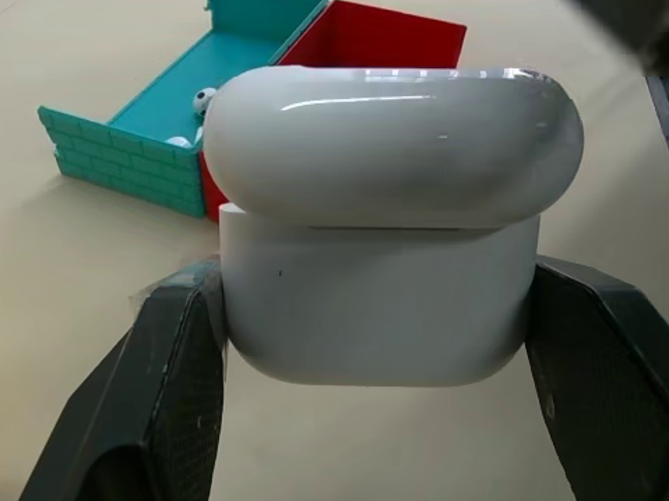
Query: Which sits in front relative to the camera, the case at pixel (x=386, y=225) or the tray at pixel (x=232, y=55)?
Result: case
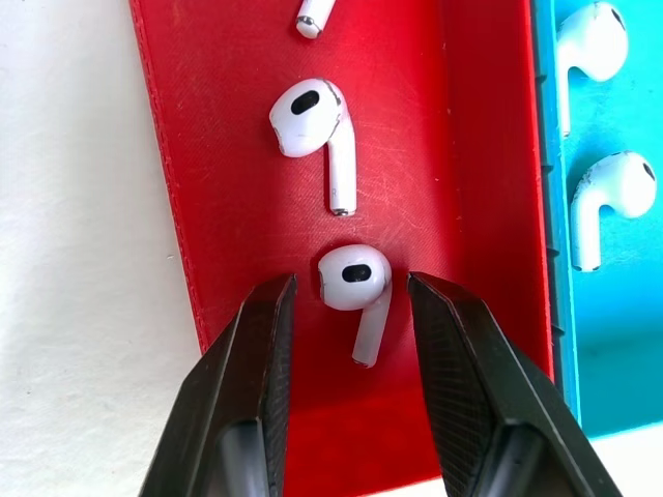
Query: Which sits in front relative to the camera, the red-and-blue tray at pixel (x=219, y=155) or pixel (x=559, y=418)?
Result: pixel (x=559, y=418)
